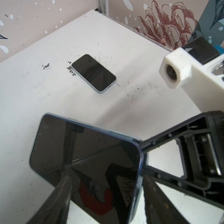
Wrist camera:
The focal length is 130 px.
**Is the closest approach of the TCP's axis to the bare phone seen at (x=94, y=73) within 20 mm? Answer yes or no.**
No

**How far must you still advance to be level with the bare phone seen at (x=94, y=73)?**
~336 mm

